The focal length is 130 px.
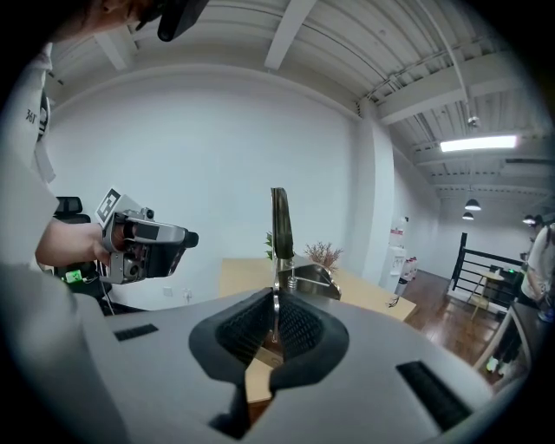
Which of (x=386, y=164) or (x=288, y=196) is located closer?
(x=288, y=196)

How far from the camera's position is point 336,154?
4.375 ft

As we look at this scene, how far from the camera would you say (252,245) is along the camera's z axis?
3.748ft

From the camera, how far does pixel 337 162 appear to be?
1346mm

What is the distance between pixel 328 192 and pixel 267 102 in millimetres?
1125

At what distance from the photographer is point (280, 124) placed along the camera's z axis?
1091 millimetres

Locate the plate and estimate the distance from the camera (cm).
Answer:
[279, 225], 11.2 cm

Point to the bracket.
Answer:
(315, 282)

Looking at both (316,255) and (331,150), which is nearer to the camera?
(316,255)

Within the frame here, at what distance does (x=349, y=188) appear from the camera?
144.1 centimetres

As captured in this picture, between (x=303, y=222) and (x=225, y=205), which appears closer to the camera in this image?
(x=225, y=205)

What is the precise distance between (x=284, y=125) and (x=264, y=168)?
1.704ft

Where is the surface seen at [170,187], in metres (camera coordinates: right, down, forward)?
(-0.850, -0.295, 0.878)

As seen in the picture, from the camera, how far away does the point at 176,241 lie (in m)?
0.15

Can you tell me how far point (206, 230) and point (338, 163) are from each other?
154.8 cm

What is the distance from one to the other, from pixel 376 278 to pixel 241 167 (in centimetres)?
213.1

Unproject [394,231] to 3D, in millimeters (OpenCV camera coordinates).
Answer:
(1779, 107, 1547)

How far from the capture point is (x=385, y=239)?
1411 mm

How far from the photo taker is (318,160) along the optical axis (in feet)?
4.14
